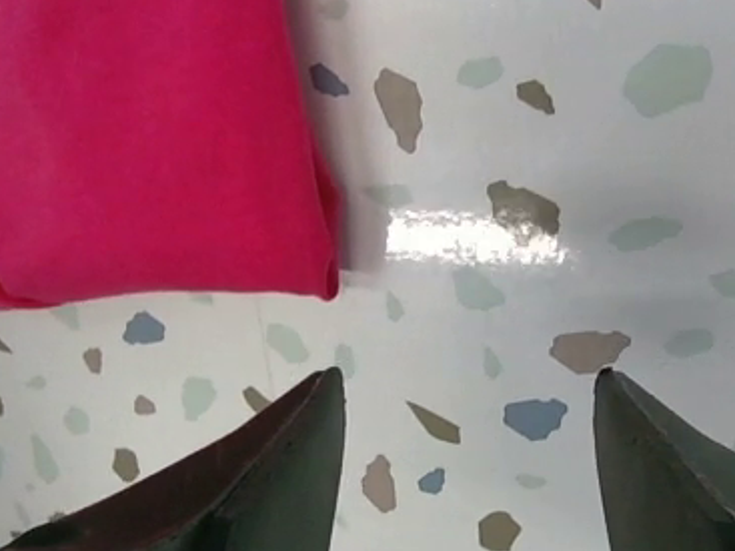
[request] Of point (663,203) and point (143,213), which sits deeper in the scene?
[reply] point (143,213)
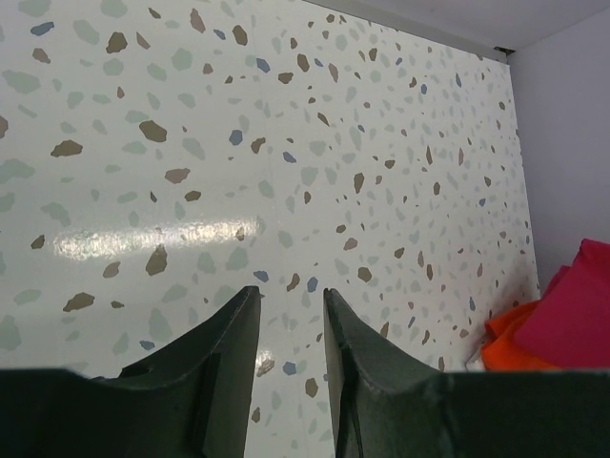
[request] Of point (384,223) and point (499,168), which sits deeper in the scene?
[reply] point (499,168)
